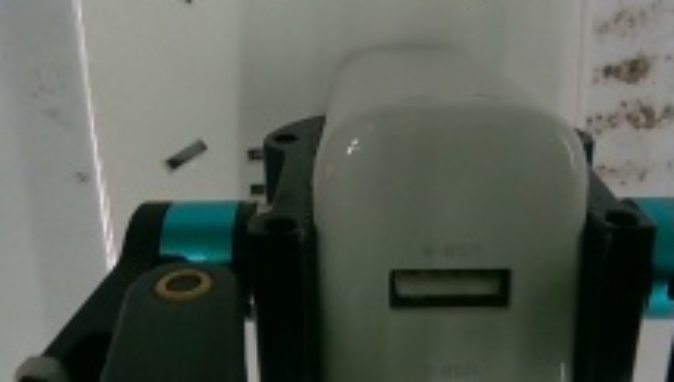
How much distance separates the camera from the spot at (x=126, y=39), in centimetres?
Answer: 11.1 cm
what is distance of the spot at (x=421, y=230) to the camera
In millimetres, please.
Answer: 76 mm
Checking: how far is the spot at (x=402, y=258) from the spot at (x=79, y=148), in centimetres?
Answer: 9.4 cm
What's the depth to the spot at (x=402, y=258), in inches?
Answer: 3.0 in
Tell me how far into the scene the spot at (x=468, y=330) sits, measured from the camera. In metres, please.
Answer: 0.080 m
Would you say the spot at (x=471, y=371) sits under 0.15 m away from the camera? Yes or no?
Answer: yes
